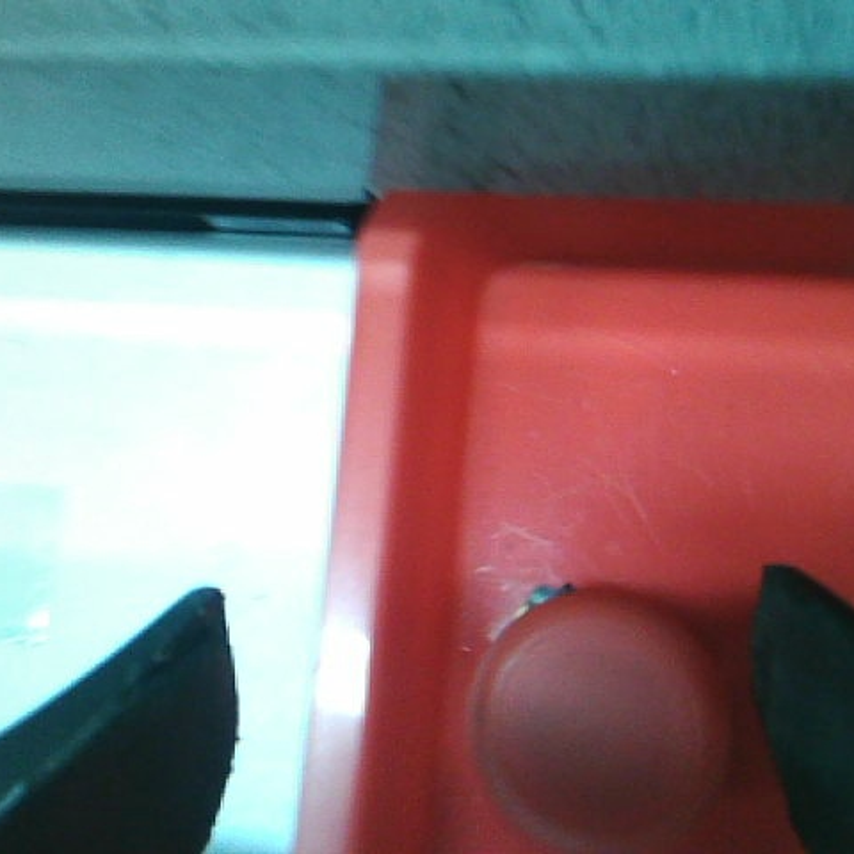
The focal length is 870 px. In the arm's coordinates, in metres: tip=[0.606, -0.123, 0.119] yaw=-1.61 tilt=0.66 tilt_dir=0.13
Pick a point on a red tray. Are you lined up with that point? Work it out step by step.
Red tray: at (655, 399)
Where the gripper would land if lowered straight down: (522, 649)
Error right in the image ≈ 0.027 m
Error up in the image ≈ 0.060 m
Image right, in the arm's axes = (cos(yaw), sin(yaw)) = (cos(-1.61), sin(-1.61)) = (-0.039, -0.999)
Image up, in the arm's axes = (-sin(yaw), cos(yaw)) = (0.999, -0.039)
Move = error right * image right + error up * image up = 0.027 * (-0.039, -0.999) + 0.060 * (0.999, -0.039) = (0.059, -0.029) m
Goal = tip + move = (0.606, -0.123) + (0.059, -0.029) = (0.665, -0.152) m
Length of the move = sqrt(0.059^2 + (-0.029)^2) = 0.066 m
Lined up (within 0.02 m)? 0.066 >= 0.02, so no
